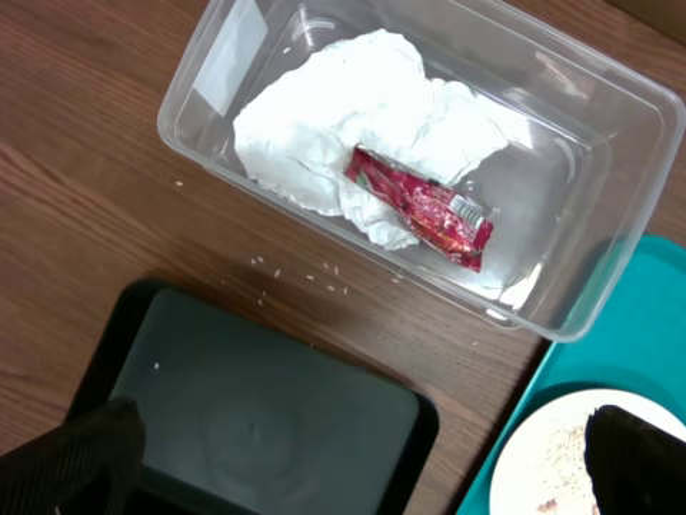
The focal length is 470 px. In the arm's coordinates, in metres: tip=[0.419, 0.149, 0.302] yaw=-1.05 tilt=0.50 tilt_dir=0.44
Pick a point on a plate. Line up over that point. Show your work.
Plate: at (519, 471)
Where the gripper would land: (351, 314)
Error right in the picture ≈ 0.144 m
Error up in the picture ≈ -0.131 m
Picture right, in the arm's axes = (cos(yaw), sin(yaw)) = (cos(-1.05), sin(-1.05)) = (0.498, -0.867)
Picture up, in the arm's axes = (-sin(yaw), cos(yaw)) = (0.867, 0.498)
Move = error right · picture right + error up · picture up = 0.144 · (0.498, -0.867) + (-0.131) · (0.867, 0.498) = (-0.042, -0.190) m
Target = tip + move = (0.419, 0.149) + (-0.042, -0.190) = (0.377, -0.041) m
Length of the move = √((-0.042)² + (-0.190)²) = 0.195 m
Lined up to begin with (within 0.02 m)? 0.195 ≥ 0.02, so no
